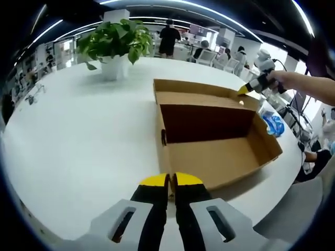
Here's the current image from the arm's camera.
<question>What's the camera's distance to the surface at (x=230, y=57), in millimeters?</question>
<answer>2344 millimeters</answer>
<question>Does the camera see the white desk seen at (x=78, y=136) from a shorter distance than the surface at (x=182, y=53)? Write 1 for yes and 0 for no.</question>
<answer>1</answer>
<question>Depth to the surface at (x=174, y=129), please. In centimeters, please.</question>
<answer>23.3 centimeters</answer>
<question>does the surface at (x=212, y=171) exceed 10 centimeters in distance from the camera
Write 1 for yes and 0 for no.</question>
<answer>1</answer>
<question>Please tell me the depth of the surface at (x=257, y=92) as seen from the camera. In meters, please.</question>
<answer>0.265 meters</answer>
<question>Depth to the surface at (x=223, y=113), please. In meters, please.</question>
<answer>0.234 meters</answer>
